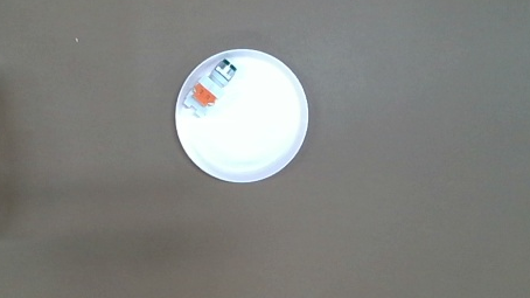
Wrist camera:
the white plate - width (millimetres): 183
the white plate depth estimate (millimetres): 639
